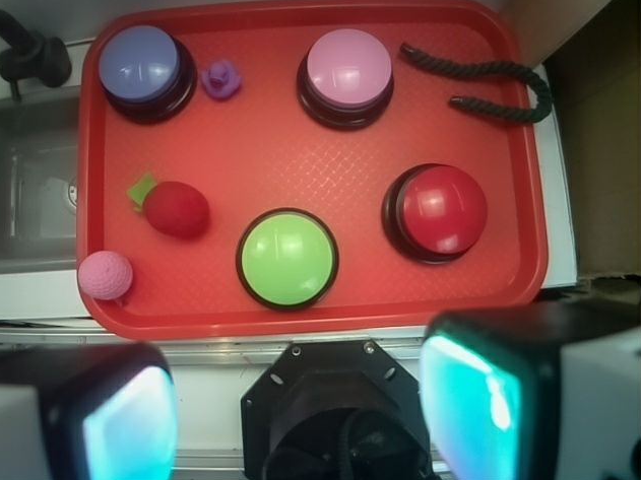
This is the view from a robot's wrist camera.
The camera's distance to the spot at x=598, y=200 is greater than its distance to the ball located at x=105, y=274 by 1.9in.
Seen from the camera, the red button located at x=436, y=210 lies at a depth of 10.7in.
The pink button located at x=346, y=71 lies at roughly 11.3in from the camera.
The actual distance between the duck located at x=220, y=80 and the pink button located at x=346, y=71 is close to 4.4in.
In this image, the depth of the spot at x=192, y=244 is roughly 11.7in.
